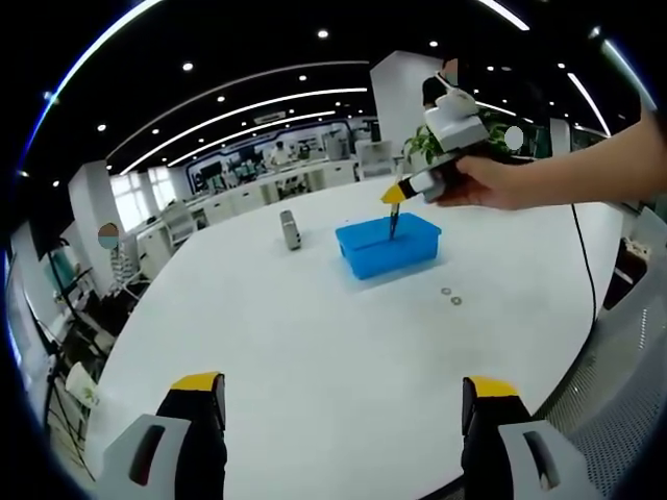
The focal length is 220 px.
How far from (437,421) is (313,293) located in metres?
0.257

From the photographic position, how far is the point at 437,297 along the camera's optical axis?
0.288m

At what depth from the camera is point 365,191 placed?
89.3 cm

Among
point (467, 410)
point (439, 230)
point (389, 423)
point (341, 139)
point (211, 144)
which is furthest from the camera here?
point (211, 144)

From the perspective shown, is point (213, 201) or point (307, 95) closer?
point (213, 201)

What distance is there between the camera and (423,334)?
239 mm

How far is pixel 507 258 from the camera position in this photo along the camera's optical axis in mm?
328

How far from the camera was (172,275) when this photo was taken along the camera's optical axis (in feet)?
1.743

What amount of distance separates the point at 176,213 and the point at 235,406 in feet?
9.752

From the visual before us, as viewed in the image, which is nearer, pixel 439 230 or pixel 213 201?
pixel 439 230

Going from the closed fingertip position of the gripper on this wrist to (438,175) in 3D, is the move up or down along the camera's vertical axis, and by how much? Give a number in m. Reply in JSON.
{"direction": "up", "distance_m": 0.175}

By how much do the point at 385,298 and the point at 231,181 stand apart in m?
5.722

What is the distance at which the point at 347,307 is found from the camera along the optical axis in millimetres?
304

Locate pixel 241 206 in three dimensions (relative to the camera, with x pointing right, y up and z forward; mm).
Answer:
(-1281, 786, 2405)

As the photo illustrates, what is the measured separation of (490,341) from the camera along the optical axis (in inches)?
8.12

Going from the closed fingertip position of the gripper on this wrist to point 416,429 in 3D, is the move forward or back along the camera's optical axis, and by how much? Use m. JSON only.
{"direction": "forward", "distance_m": 0.033}

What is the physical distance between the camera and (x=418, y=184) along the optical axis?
25.3 cm

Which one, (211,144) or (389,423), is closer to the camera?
(389,423)

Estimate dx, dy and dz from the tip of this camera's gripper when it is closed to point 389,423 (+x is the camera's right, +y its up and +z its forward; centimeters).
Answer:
(3.6, -7.8, 4.4)

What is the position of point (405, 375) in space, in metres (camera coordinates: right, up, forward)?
(0.061, -0.107, 0.200)

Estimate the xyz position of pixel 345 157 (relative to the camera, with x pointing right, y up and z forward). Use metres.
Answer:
(-0.001, 1.761, 3.109)

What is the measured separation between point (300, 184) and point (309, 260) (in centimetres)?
442.7

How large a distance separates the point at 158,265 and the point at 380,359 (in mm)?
3464

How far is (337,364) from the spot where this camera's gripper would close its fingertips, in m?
0.122

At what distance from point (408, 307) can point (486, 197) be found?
0.181 metres

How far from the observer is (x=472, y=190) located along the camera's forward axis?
0.798 ft

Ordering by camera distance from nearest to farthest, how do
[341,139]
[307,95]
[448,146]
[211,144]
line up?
[448,146]
[341,139]
[307,95]
[211,144]
